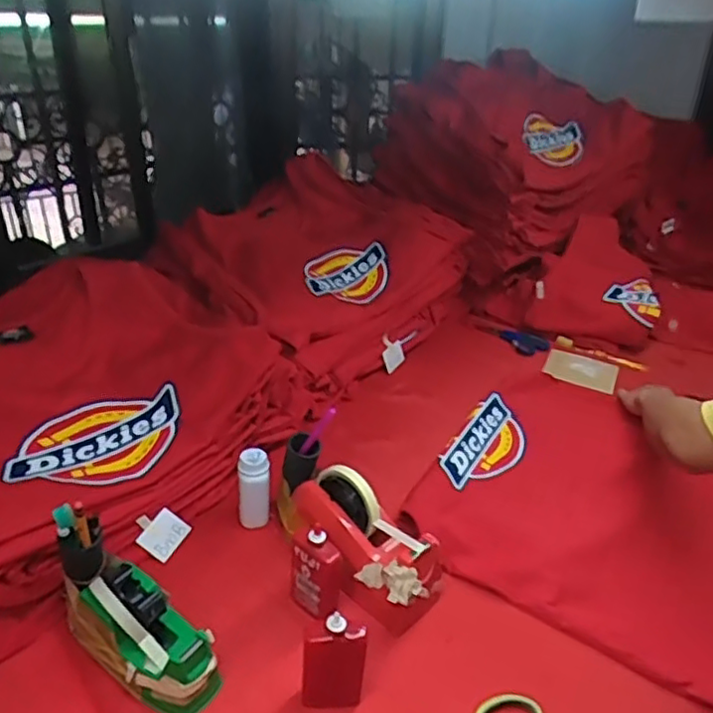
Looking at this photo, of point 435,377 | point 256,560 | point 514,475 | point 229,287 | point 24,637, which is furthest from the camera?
point 435,377

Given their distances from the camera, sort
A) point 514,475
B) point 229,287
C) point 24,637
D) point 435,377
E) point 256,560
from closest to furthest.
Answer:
point 24,637 → point 256,560 → point 514,475 → point 229,287 → point 435,377

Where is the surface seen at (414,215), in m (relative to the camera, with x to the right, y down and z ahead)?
(0.111, -0.269, 1.232)

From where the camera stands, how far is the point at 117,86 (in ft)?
4.713

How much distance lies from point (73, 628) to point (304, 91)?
222.9cm

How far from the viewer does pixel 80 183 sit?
1.572 m

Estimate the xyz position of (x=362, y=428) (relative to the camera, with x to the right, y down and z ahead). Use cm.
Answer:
(1.0, 10.9, 97.6)

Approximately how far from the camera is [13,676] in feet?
2.004

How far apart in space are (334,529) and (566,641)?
0.277 metres

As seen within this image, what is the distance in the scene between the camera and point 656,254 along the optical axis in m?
1.413

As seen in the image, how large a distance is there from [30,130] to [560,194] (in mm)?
1175

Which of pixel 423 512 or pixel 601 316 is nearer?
pixel 423 512

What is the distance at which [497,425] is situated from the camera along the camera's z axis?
39.38 inches

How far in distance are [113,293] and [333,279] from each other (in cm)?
38.6

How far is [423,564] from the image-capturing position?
0.679 metres

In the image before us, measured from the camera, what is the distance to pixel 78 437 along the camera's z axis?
78.0 centimetres

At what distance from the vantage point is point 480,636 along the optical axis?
69.1 centimetres

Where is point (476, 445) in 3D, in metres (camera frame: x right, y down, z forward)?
(0.176, 0.131, 0.946)

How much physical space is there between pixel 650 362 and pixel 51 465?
1.042 meters

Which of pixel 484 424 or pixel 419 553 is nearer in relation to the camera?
pixel 419 553

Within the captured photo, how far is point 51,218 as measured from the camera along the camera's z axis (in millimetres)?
1533

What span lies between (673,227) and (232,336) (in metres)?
1.077

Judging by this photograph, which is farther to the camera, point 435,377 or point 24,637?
point 435,377
